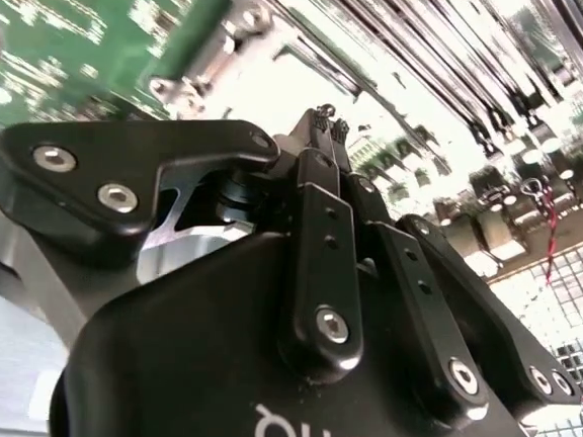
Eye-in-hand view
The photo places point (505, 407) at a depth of 90 millimeters.
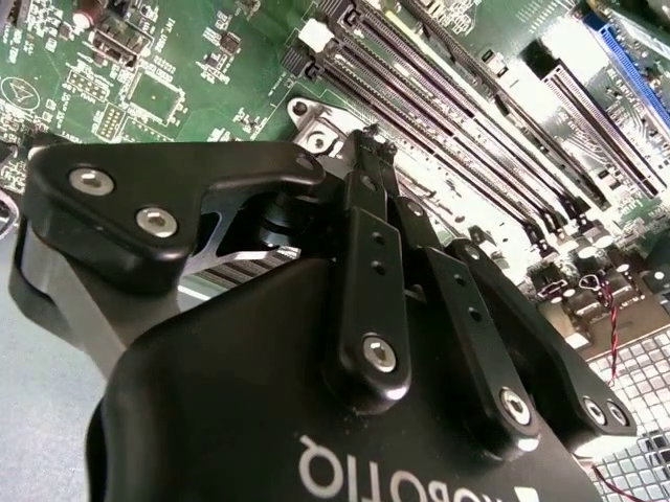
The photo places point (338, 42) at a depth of 133 millimeters.
